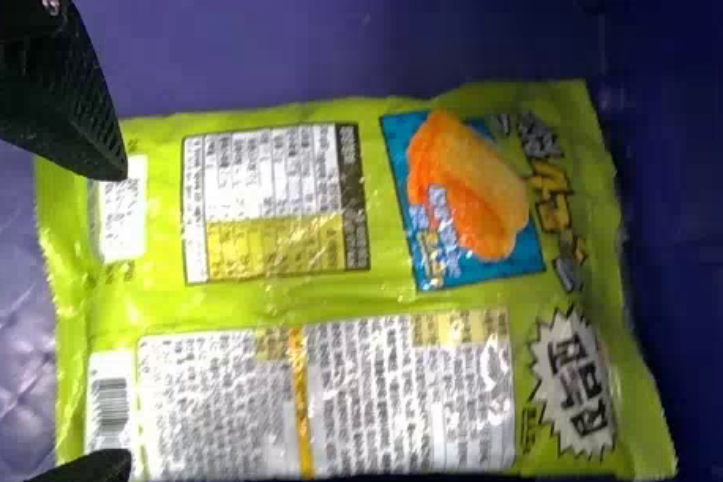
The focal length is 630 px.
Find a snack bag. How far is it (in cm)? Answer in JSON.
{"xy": [376, 293], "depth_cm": 21.8}
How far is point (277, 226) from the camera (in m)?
0.22
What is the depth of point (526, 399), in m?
0.22
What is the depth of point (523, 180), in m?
0.23
